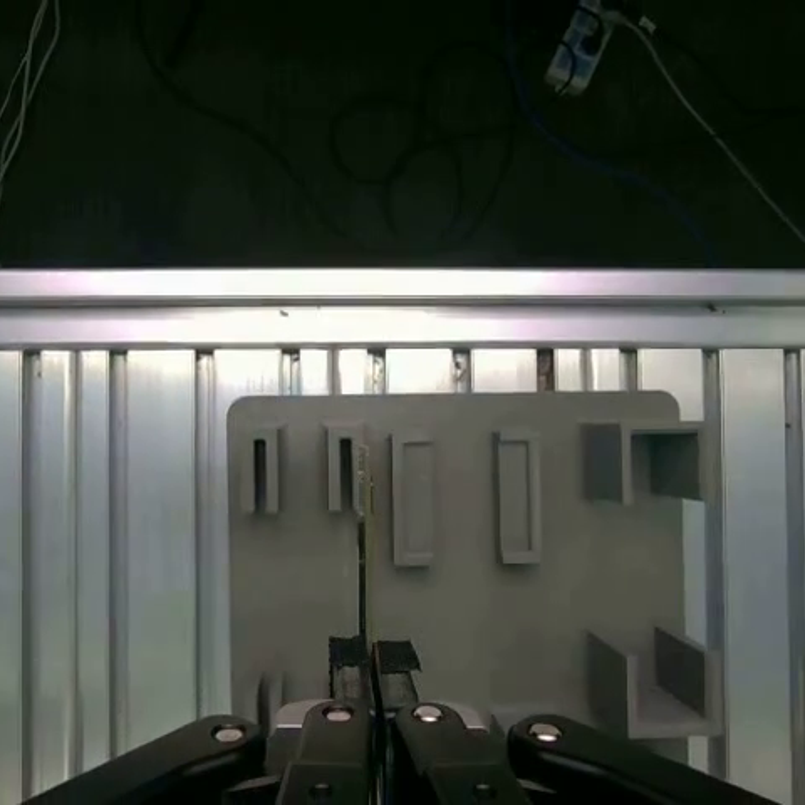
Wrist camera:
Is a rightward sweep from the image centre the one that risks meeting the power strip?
yes
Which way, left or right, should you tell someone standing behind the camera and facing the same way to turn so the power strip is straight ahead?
right
